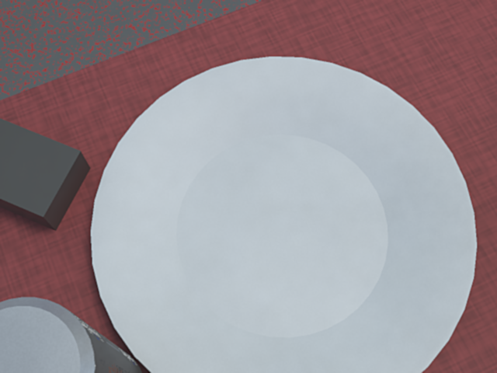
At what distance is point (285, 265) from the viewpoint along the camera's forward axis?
37.8 centimetres

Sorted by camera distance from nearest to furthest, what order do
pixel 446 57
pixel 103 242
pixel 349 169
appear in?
pixel 103 242
pixel 349 169
pixel 446 57

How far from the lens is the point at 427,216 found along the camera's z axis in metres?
0.379

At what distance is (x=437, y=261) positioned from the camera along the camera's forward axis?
368 millimetres

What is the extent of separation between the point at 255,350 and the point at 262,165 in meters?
0.108

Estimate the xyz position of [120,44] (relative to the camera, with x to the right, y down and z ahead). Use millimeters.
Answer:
(-286, -317, 1504)

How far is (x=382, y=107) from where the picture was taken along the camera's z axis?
40.0 centimetres

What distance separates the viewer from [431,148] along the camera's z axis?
1.275 feet

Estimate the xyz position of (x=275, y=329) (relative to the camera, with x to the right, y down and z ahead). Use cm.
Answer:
(1.5, 7.8, 36.5)

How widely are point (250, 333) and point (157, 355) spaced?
52 mm

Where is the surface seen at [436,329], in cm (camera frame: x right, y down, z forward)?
(9.8, 7.5, 35.1)

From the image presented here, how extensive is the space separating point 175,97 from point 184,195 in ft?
0.193

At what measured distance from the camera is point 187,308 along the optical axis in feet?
1.200

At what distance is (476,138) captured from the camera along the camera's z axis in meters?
0.410

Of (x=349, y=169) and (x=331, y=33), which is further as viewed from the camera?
(x=331, y=33)

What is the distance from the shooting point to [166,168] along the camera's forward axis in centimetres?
39.3

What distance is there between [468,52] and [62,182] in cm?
26.5

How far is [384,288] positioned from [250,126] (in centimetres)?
12.4

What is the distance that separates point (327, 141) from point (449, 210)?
8.2cm

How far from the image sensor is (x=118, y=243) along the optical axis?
37.1 centimetres

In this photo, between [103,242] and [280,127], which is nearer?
[103,242]

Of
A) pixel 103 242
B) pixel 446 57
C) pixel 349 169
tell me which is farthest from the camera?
pixel 446 57

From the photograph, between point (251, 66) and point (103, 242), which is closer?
point (103, 242)
